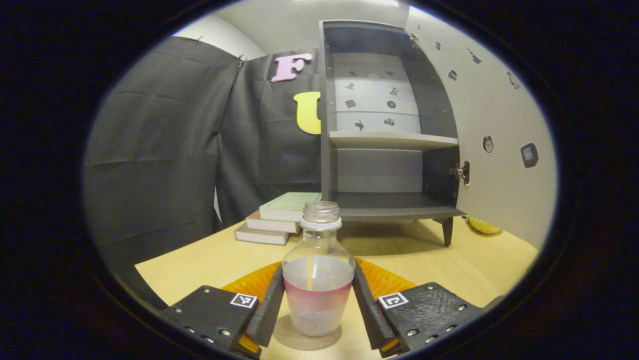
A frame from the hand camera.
pixel of the grey cabinet ... (384, 125)
the spot at pixel (255, 98)–the spot at pixel (412, 174) distance ... 101.4 centimetres
the spot at pixel (345, 133) depth value ... 34.3 centimetres
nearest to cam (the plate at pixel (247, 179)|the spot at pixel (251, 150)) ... Not in this picture
